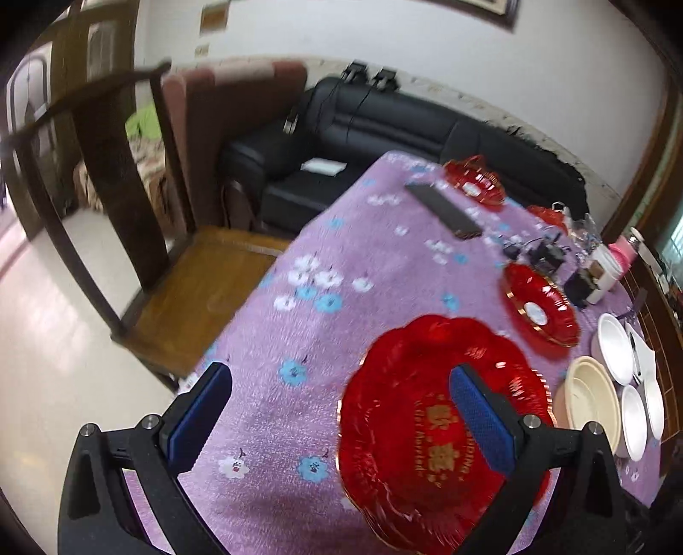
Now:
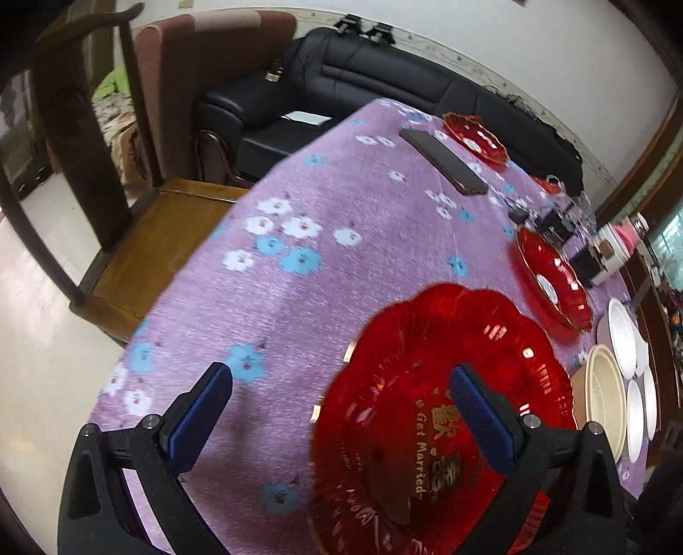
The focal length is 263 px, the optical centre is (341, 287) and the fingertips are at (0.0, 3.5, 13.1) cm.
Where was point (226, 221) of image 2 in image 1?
[271, 274]
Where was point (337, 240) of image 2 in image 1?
[355, 288]
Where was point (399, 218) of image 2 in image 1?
[402, 267]
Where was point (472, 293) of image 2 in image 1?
[452, 320]
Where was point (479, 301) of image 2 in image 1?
[459, 327]
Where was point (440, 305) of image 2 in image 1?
[427, 330]
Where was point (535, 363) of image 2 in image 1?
[510, 372]
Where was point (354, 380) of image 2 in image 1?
[364, 384]
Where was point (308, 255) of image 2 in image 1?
[334, 298]
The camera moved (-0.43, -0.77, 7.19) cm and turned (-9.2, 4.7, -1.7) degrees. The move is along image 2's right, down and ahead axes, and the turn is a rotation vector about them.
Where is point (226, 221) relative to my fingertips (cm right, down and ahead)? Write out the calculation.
In image 1: (271, 274)
Lens distortion: too large to triangulate
Depth ≈ 18.6 cm
Right of the camera ≈ -8.9 cm
Down from the camera ≈ -5.1 cm
From the fingertips = (right, down, depth) - fingertips = (-8.9, -5.1, 18.6) - (0.0, 3.5, 13.1) = (-8.9, -8.6, 5.5) cm
Between the fingers? no
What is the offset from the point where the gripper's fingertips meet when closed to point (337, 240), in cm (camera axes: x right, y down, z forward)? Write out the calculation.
In image 1: (355, 288)
Lens distortion: small
Corrected for the turn = (355, 288) rotated by (9.2, -4.7, 1.7) degrees = (334, 246)
Parallax in y = 246 - 240 = 6 px, too small to triangulate
Depth ≈ 19.6 cm
Right of the camera = (x - centre x) · depth / focal length = (337 - 341) · 19.6 / 263 = -0.3 cm
Down from the camera = (y - centre y) · depth / focal length = (240 - 287) · 19.6 / 263 = -3.5 cm
From the fingertips = (right, down, depth) - fingertips = (-0.3, -3.5, 19.6) - (0.0, 3.5, 13.1) = (-0.3, -7.0, 6.5) cm
Between the fingers? no
